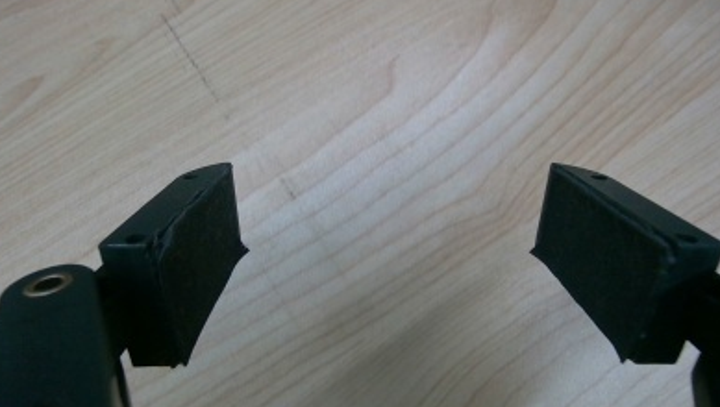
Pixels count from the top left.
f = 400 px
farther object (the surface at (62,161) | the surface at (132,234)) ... the surface at (62,161)
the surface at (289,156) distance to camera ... 15.8 cm
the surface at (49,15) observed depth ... 20.4 cm
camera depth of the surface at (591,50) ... 16.1 cm
